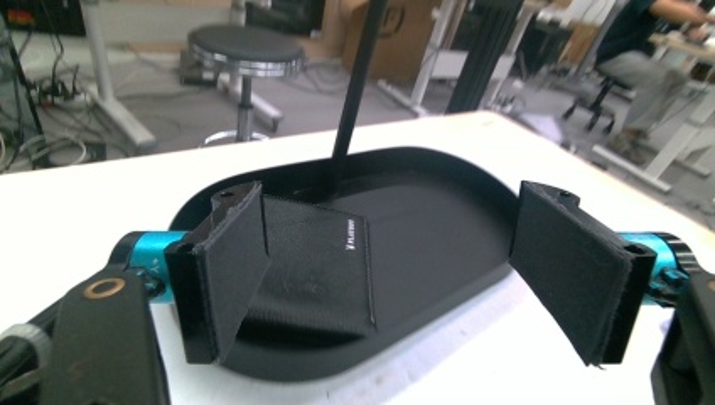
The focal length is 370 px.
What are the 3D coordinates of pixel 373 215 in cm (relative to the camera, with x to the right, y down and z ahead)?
(1.3, 1.1, 31.5)

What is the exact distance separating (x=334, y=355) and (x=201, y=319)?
0.120 m

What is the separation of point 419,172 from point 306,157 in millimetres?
122

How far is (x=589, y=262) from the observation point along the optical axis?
78 millimetres

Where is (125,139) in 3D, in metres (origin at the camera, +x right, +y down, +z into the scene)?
(-0.882, -0.241, 1.381)

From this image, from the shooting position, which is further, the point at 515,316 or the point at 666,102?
the point at 666,102

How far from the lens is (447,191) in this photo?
372mm

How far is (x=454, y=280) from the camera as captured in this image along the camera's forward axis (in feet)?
0.897

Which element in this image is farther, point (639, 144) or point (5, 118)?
point (639, 144)

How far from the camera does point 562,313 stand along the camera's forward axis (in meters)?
0.088

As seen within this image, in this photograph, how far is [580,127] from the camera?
2.812 m

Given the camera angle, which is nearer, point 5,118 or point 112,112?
point 5,118

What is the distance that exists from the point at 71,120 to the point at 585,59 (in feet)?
13.280

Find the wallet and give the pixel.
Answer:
(316, 260)

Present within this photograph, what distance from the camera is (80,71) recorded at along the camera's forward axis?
5.262ft

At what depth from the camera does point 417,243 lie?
0.299m

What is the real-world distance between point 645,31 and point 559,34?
1.228m

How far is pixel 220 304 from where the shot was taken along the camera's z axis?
0.078 meters
